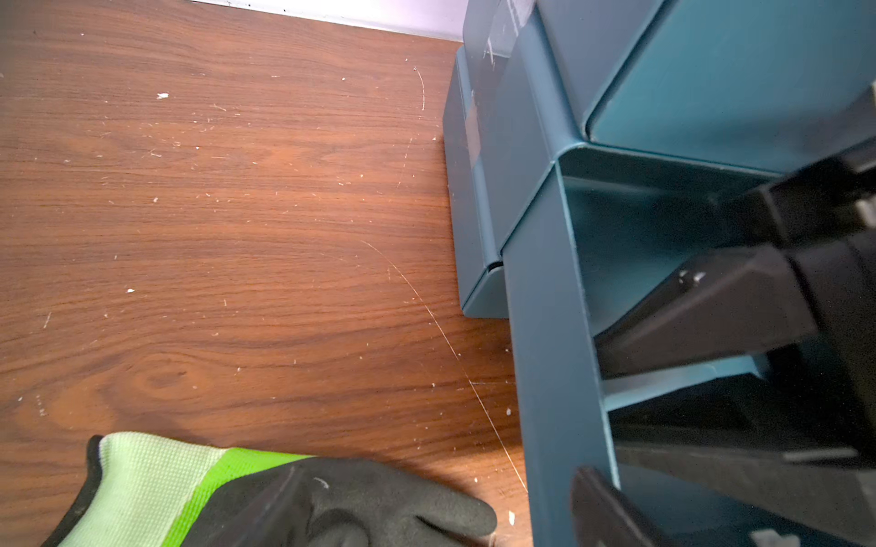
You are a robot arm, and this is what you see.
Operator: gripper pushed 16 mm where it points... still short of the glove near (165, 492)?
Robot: yes
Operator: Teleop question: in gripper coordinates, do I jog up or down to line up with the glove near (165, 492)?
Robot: down
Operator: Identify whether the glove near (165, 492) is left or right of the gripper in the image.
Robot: left
